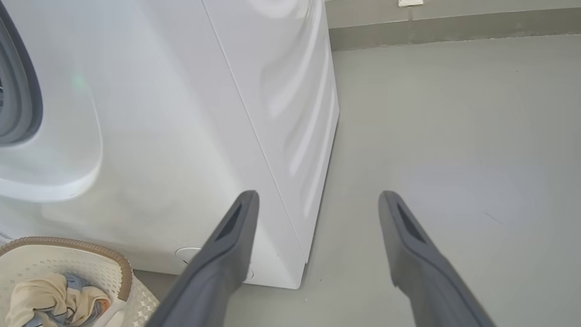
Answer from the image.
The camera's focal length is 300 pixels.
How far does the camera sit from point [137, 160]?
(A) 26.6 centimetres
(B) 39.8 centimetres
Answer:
A
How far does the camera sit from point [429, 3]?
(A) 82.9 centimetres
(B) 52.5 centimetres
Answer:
A
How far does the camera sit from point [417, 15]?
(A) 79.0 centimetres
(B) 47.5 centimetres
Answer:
A
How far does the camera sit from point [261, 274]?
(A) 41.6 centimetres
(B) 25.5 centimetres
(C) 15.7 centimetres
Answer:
A
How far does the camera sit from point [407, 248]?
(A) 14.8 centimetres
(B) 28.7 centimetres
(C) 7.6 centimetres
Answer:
C
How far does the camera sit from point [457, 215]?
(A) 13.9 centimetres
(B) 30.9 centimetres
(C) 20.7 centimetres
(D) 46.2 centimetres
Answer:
D
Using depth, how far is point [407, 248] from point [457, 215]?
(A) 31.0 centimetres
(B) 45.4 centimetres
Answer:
B
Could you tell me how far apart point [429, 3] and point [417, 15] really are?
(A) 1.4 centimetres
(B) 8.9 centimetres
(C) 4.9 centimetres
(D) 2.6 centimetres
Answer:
B
